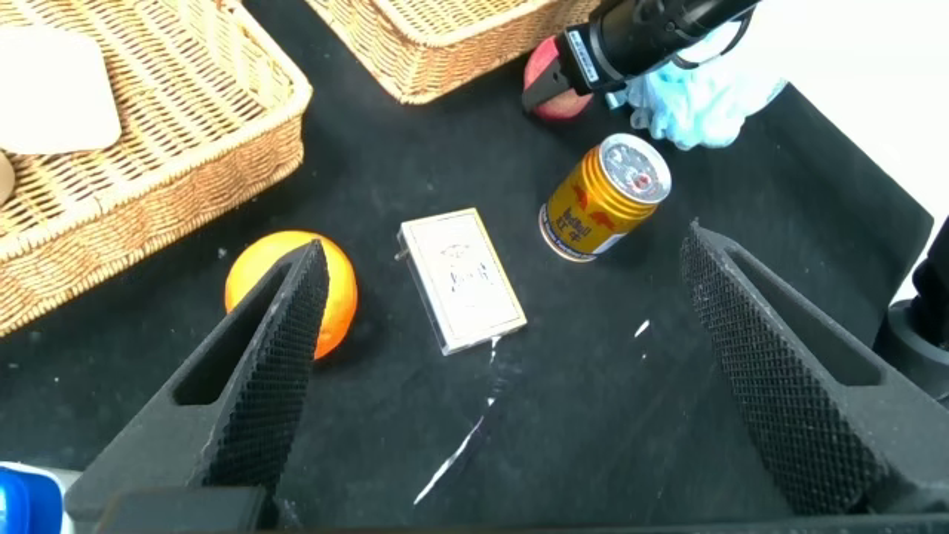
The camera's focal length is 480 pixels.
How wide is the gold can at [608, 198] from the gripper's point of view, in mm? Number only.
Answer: 61
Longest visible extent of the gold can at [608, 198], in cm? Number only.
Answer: 10.6
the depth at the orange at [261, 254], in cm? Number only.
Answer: 25.0
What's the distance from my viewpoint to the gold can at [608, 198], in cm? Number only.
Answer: 33.7
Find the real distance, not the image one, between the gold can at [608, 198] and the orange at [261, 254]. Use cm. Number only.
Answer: 22.9
